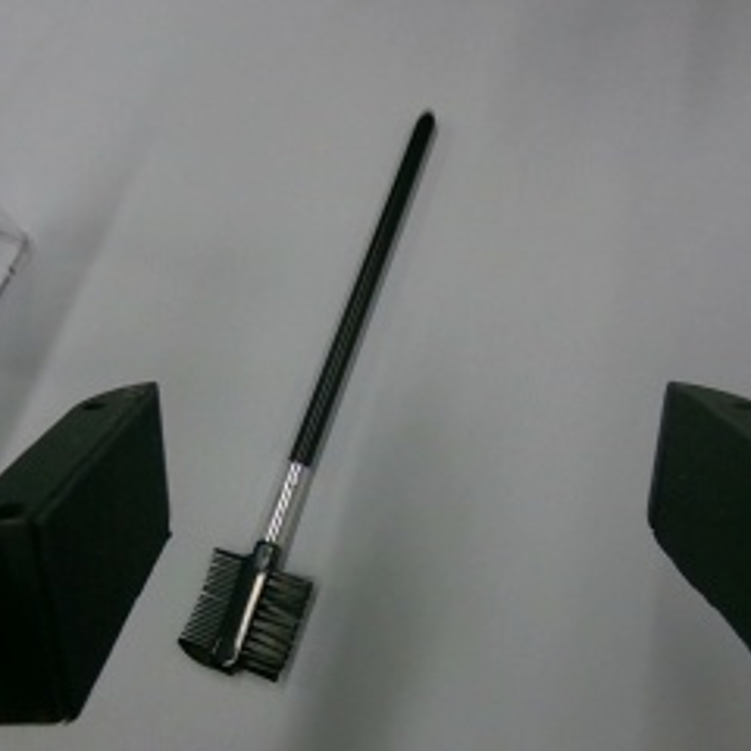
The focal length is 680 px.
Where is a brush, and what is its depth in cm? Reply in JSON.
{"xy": [239, 636], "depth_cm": 15.2}
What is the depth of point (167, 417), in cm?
17.9
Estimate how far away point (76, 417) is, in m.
0.089
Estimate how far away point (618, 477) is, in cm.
16.2
